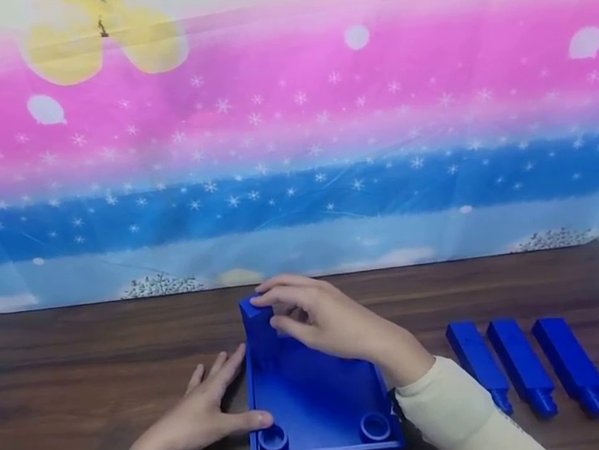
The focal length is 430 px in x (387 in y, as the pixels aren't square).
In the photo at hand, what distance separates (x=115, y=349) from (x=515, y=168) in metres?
0.63

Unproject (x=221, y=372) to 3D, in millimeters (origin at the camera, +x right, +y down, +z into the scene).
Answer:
(-94, 196, 513)

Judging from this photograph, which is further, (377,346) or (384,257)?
(384,257)

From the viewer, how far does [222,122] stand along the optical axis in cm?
51.8

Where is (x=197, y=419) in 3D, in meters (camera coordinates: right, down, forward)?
(-0.109, 0.228, 0.453)

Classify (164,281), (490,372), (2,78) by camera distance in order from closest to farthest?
(2,78)
(490,372)
(164,281)

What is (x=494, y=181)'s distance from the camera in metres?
0.64

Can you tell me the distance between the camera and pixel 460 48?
20.33 inches

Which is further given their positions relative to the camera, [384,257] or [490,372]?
[384,257]

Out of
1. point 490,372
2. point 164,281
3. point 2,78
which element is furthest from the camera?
point 164,281

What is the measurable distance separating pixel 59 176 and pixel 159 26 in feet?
0.79

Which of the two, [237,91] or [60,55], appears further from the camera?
[237,91]

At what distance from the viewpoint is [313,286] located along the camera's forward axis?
1.502 ft

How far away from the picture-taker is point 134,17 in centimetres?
41.8

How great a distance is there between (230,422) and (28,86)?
0.46 metres

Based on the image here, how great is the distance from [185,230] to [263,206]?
121 millimetres

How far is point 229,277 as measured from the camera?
26.46 inches

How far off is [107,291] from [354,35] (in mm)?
533

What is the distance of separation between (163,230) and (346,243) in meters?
0.28

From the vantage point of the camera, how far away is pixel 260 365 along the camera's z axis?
56.1 cm

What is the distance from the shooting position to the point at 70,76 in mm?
436

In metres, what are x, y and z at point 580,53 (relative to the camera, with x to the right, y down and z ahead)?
(0.333, -0.229, 0.545)

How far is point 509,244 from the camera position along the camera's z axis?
2.401 feet
